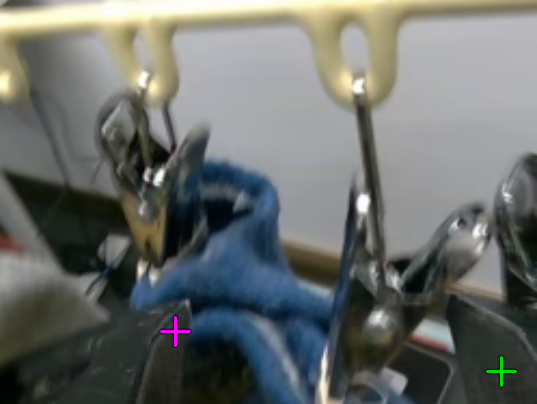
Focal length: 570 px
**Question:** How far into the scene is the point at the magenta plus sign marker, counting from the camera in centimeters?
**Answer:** about 9.2 cm

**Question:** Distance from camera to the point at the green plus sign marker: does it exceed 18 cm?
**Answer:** no

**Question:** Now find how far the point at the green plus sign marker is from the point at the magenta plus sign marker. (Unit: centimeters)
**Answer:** about 5.1 cm

